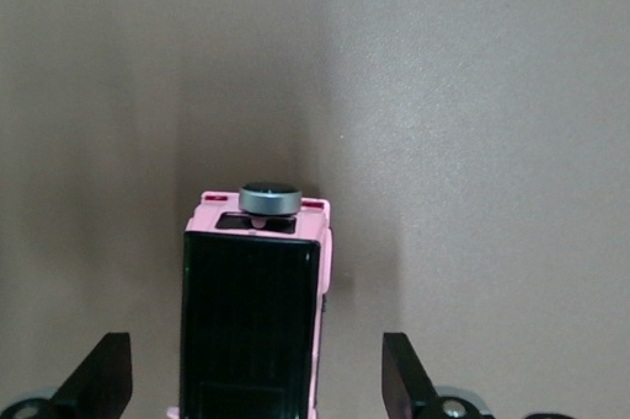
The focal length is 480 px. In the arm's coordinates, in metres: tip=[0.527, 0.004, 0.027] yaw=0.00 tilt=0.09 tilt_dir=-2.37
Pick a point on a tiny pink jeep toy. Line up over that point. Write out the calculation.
Tiny pink jeep toy: pixel (256, 241)
Going straight down, the gripper lands at: (256, 346)
Offset right in the picture ≈ 0.003 m
Offset up in the picture ≈ 0.042 m
Picture right, in the arm's axes = (cos(yaw), sin(yaw)) = (cos(0.00), sin(0.00)) = (1.000, 0.000)
Picture up, in the arm's axes = (-sin(yaw), cos(yaw)) = (0.000, 1.000)
Move = offset right × picture right + offset up × picture up = 0.003 × (1.000, 0.000) + 0.042 × (0.000, 1.000) = (0.003, 0.042) m
Target = tip + move = (0.527, 0.004) + (0.003, 0.042) = (0.530, 0.046) m
Length of the move = √(0.003² + 0.042²) = 0.042 m
Lined up before the move (within 0.02 m)? 0.042 ≥ 0.02, so no
